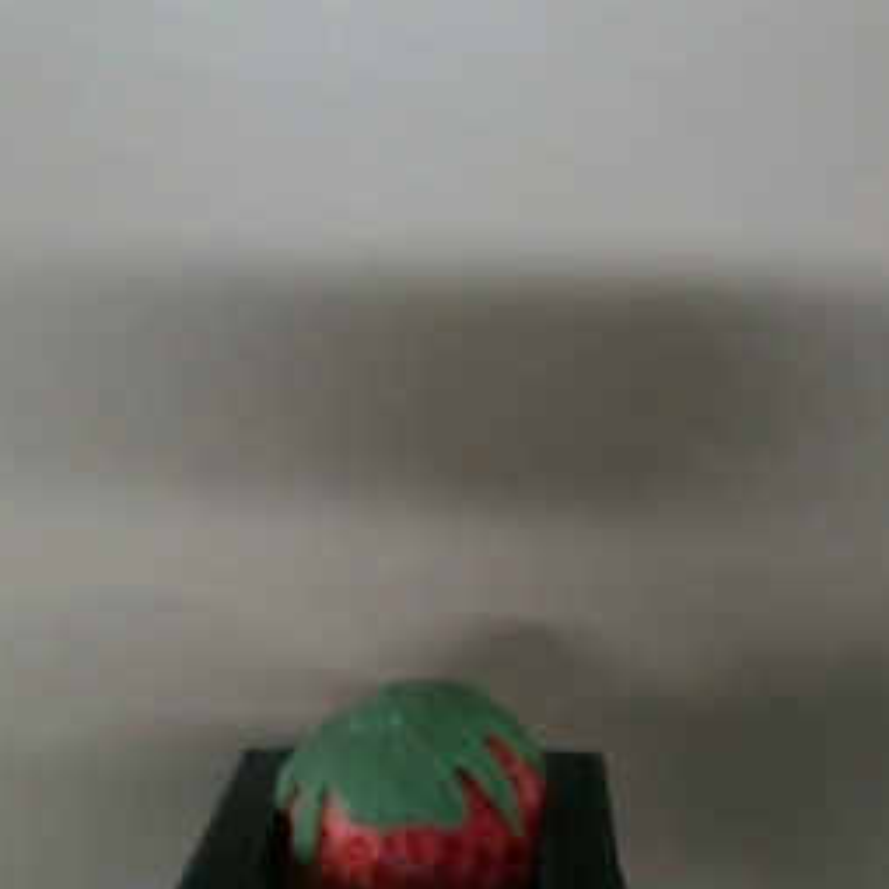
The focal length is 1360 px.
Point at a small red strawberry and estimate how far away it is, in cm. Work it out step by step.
Position in the image: (414, 869)
Edge pixels: (281, 873), (537, 873)
Span in the image = 537 - 281 = 256 px
True span ~ 2.6 cm
Depth = focal length * true span / span in the image = 1360 * 2.6 / 256 = 13.8 cm
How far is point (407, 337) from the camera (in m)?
0.179
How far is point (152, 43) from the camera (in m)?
0.174
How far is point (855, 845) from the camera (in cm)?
18.8
